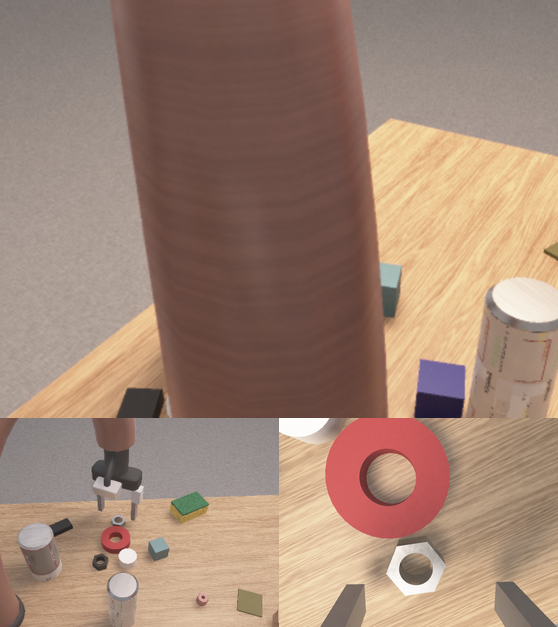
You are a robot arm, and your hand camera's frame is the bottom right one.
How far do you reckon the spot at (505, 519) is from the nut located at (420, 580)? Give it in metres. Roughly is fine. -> About 0.07 m.
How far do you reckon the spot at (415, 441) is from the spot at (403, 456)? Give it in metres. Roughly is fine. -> About 0.02 m.
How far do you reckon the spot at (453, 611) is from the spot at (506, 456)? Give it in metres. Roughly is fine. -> About 0.11 m.
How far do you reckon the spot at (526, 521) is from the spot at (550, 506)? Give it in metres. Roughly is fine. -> About 0.02 m.
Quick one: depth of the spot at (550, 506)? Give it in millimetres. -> About 154 mm.
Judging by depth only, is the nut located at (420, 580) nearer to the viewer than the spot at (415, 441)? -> No.
